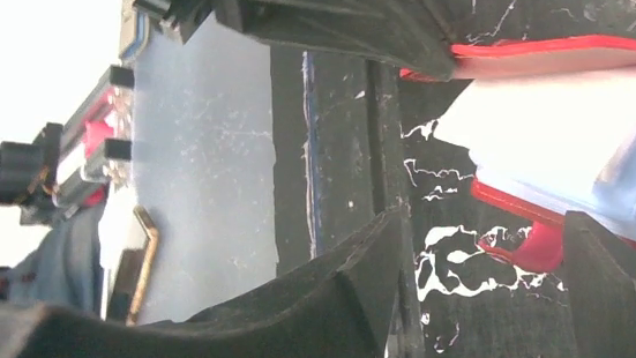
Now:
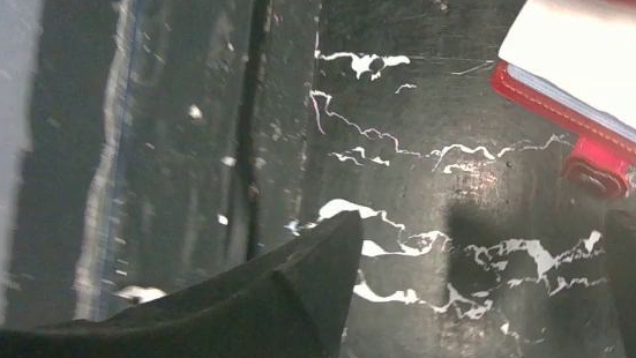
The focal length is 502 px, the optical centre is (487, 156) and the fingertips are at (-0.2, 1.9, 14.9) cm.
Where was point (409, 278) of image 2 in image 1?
[487, 270]
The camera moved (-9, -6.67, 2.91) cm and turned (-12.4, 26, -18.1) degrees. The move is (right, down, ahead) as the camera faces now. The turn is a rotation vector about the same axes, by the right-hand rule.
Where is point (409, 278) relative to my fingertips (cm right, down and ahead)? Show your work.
In image 1: (487, 270)
Lens distortion: small
Without the rotation = (487, 270) rotated by (12.4, -26, 18.1) degrees = (226, 121)
Disparity in x = 226 − 409 = -183 px
Pixels from centre = 226 − 487 = -261 px
Depth = (focal length × move right − pixels from centre × move ahead) ÷ disparity = (502 × (-9) − (-261) × 2.91) ÷ (-183) = (-4518 − (-759.51)) ÷ (-183) = -3758.49 ÷ (-183) = 20.5 cm
Right of the camera = (x − centre x) × depth ÷ focal length = (409 − 487) × 20.5 ÷ 502 = -3.2 cm
Down from the camera = (y − centre y) × depth ÷ focal length = (278 − 156) × 20.5 ÷ 502 = 5.0 cm
Offset = (right, down, depth) − fingertips = (-3.2, 5.0, 20.5) − (-0.2, 1.9, 14.9) = (-3.0, 3.1, 5.6) cm
Between the fingers? no
